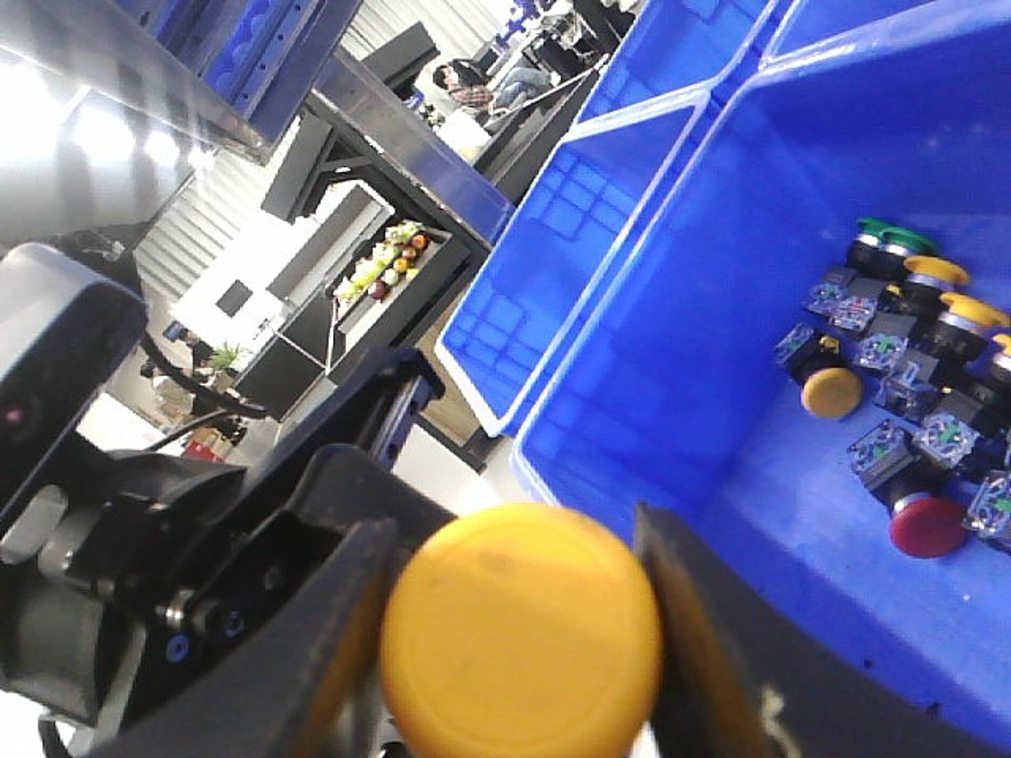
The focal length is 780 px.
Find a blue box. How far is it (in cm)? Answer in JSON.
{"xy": [566, 240], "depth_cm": 97.2}
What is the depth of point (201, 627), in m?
0.17
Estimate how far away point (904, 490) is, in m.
0.43
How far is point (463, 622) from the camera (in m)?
0.10
